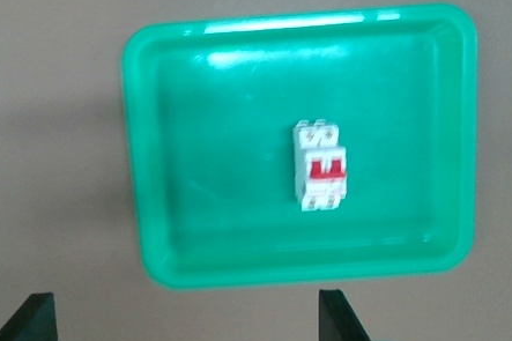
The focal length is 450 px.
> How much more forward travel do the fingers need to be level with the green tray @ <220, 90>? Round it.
0.30 m in the pointing direction.
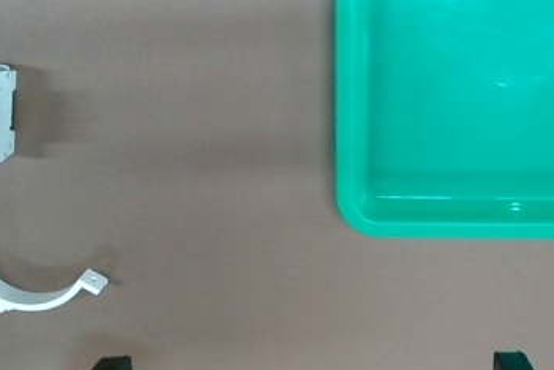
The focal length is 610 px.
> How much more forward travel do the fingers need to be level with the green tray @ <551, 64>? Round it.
0.35 m in the pointing direction.
